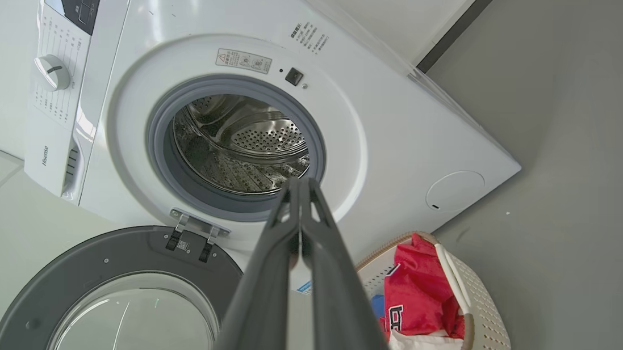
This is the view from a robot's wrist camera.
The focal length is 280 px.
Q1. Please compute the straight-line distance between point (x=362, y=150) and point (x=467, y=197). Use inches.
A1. Roughly 10.2 inches.

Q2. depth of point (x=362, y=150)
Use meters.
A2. Roughly 0.517 meters.

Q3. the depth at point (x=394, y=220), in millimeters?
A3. Roughly 627 millimeters.

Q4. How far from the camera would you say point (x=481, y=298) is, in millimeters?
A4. Roughly 458 millimeters.

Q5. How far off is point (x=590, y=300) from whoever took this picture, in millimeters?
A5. Roughly 410 millimeters.

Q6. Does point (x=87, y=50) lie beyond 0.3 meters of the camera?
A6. Yes.

